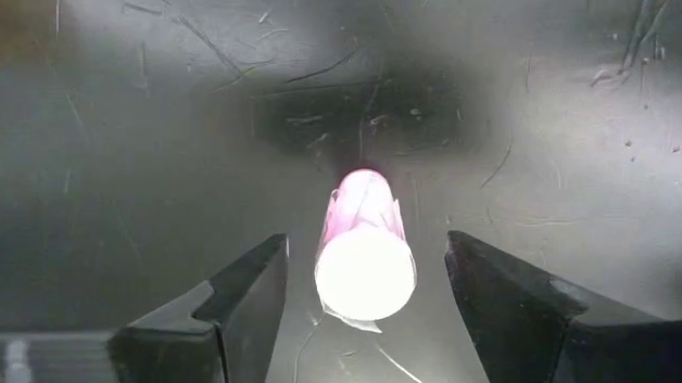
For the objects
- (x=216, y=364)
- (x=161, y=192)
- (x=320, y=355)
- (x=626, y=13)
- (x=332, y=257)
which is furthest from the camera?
(x=320, y=355)

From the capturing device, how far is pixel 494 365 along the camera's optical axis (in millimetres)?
82

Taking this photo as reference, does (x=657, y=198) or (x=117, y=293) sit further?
(x=117, y=293)

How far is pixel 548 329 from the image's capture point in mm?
63

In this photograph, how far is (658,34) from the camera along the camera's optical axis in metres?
0.12

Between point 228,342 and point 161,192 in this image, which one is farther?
point 161,192

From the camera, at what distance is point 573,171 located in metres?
0.14

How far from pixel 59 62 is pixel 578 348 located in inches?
7.85

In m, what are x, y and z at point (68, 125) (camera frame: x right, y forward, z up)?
(-0.124, 0.160, 0.030)

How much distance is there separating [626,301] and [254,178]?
0.577 feet

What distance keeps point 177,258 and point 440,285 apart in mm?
133

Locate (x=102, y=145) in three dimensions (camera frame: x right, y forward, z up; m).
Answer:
(-0.110, 0.162, 0.021)

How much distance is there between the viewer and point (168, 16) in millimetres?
136

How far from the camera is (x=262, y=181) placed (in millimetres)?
158

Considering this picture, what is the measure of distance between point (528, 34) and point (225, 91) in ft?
0.38

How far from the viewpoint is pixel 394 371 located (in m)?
0.19

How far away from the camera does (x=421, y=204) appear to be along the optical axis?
153 millimetres

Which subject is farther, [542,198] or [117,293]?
[117,293]

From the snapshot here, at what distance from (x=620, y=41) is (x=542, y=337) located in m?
0.11

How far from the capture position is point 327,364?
0.20 meters

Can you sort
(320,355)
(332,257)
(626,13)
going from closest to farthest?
1. (332,257)
2. (626,13)
3. (320,355)

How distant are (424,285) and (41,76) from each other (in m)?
0.20

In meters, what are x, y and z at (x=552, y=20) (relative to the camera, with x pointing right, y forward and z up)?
(0.072, 0.120, 0.059)
